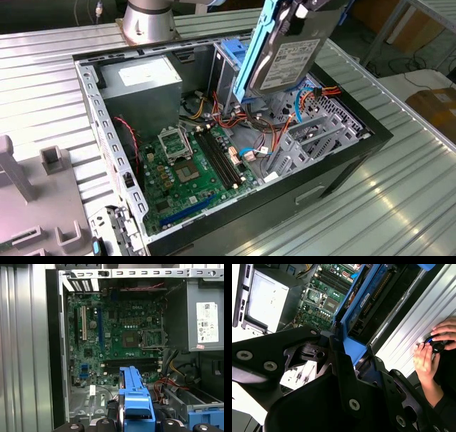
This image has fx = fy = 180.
**Say how far the spot at (214, 324) is from the motherboard at (119, 332). Report lengths in mm.**
221

**Estimate depth: the spot at (145, 368). Report lengths in mm.**
481

**Looking at this photo, what's the depth of the motherboard at (119, 332) (mm)?**
477

**The spot at (119, 284) is how far from the camera (mm)?**
343

**distance from camera to the spot at (162, 278) (mm)?**
327

**From where the camera stands, is the spot at (25, 415) or the spot at (128, 402) closer?**
spot at (128, 402)

**Calculate the distance from the spot at (153, 378) to the spot at (128, 402). Report lengths in mm.**
376

